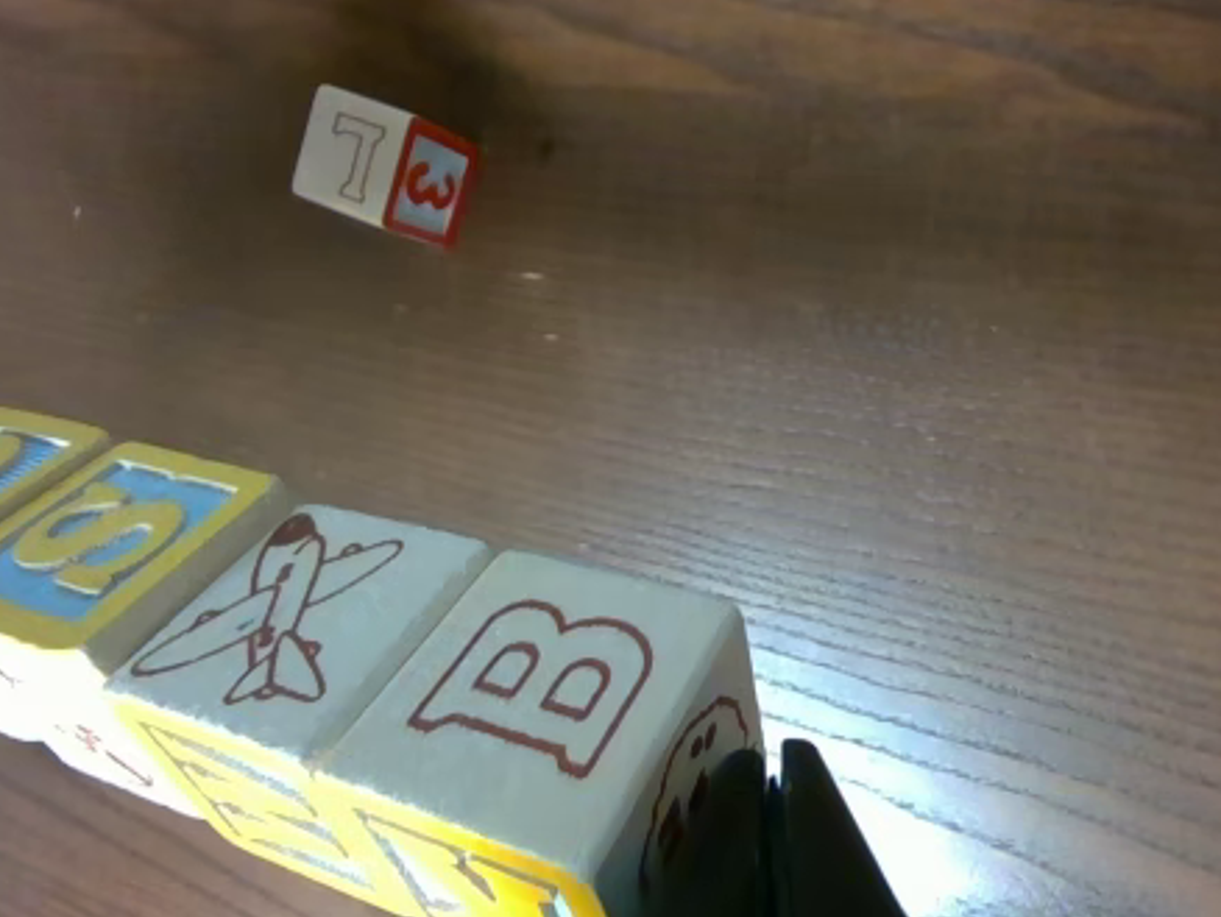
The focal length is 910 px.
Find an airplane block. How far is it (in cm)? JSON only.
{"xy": [257, 675], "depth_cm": 9.0}
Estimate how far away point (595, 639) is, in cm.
9.0
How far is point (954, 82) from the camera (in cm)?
21.5
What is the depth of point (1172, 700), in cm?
21.0
